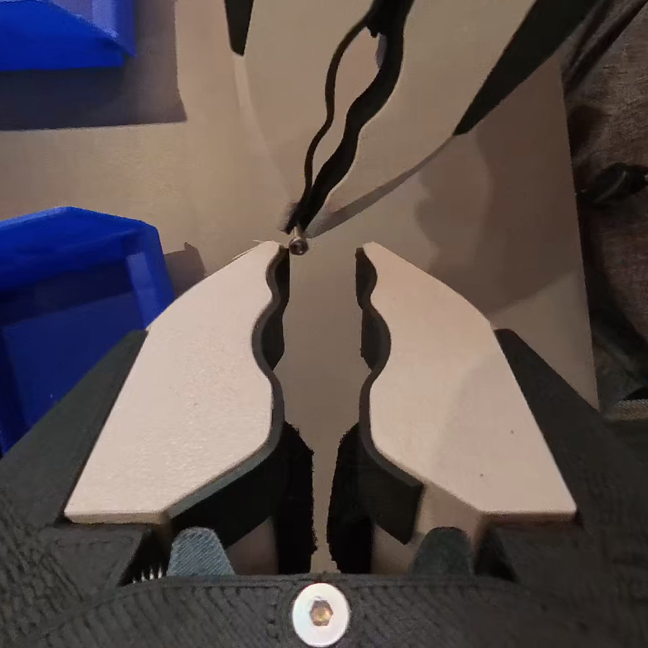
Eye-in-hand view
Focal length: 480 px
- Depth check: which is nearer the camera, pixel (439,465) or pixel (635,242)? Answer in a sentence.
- Measured from the camera, the closer of pixel (439,465) and pixel (635,242) is pixel (439,465).
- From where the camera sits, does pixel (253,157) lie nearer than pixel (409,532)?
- no
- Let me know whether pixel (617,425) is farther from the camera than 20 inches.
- yes
